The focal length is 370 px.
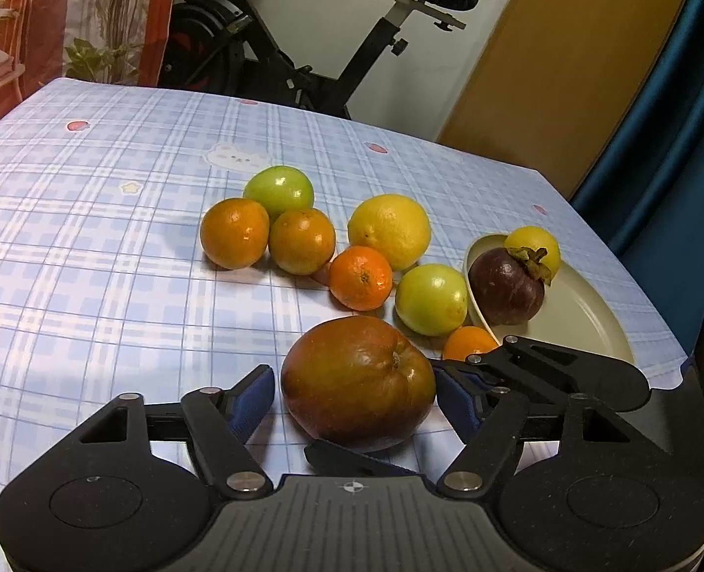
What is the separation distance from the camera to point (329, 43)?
1044mm

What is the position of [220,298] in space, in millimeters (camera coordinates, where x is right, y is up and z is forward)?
(-74, -7, 197)

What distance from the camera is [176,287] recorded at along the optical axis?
19.1cm

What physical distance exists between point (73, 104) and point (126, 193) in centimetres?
20.8

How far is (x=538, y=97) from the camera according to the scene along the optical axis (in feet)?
1.799

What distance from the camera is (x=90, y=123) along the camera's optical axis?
0.887 ft

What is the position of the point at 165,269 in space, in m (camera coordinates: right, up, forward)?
(-0.110, 0.010, 0.196)

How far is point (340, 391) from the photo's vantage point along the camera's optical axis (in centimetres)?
12.4

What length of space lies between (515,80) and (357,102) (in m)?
0.728

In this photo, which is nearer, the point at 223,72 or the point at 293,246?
the point at 293,246

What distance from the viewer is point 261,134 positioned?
1.142 ft

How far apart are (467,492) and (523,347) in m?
0.140

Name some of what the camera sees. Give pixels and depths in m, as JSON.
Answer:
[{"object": "blue checked table", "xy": [90, 268], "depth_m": 0.175}]

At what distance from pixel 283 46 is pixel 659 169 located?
1190 millimetres

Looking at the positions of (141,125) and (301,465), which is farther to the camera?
(141,125)

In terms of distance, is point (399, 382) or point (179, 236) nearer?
point (399, 382)

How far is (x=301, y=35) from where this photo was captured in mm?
1040

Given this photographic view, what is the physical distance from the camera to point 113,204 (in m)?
0.213
